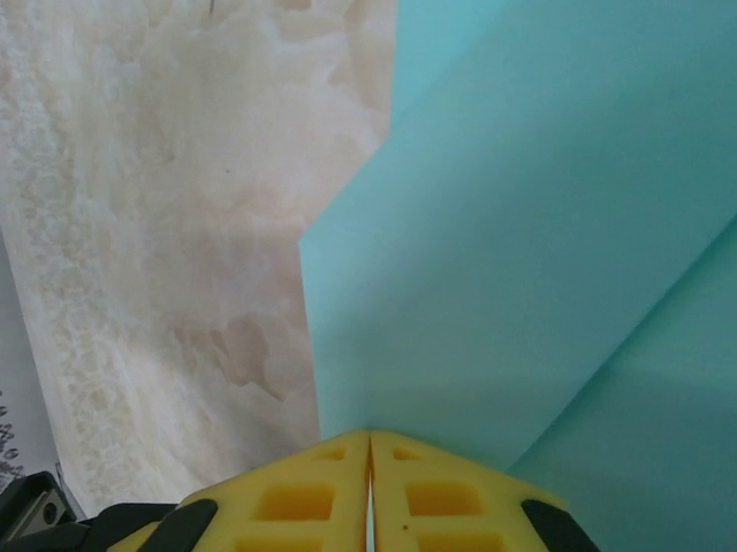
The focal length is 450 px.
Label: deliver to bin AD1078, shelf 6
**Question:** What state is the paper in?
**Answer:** Partly folded

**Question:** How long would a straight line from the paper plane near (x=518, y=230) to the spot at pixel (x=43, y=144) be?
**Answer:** 32.0cm

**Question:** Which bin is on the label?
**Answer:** The label says bin AD1078.

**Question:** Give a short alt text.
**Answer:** A yellow gripper is over a folded teal sheet of paper on a beige marbled surface.

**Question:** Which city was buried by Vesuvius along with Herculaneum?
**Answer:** Pompeii was buried by the eruption of Vesuvius in AD 79.

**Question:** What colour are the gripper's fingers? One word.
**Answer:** Yellow

